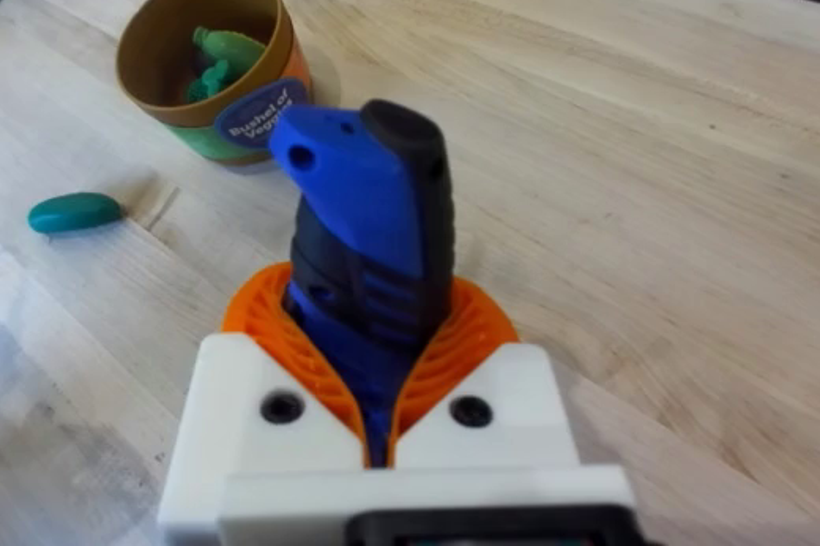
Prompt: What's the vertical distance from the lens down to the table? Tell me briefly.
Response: The camera is 38.5cm above the table.

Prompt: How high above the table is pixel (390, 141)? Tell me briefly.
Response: Measured up from the table, pixel (390, 141) is at 28.8cm.

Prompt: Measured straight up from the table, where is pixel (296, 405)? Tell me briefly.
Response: Relative to the table, the height of pixel (296, 405) is 27.6cm.

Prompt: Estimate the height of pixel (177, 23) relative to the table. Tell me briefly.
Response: Measured up from the table, pixel (177, 23) is at 8.6cm.

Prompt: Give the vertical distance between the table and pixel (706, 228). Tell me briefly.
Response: Pixel (706, 228) is 0.0cm above the table.

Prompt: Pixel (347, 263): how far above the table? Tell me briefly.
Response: Pixel (347, 263) is 27.2cm above the table.

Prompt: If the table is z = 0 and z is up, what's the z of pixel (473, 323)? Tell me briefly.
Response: Pixel (473, 323) is 25.1cm above the table.

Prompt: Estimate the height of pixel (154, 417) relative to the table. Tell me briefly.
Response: Relative to the table, the height of pixel (154, 417) is 0.0cm.

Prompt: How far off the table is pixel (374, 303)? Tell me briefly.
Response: Relative to the table, the height of pixel (374, 303) is 26.3cm.

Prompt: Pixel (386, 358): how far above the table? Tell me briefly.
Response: Relative to the table, the height of pixel (386, 358) is 25.2cm.

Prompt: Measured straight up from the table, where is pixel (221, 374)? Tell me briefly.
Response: Relative to the table, the height of pixel (221, 374) is 27.9cm.

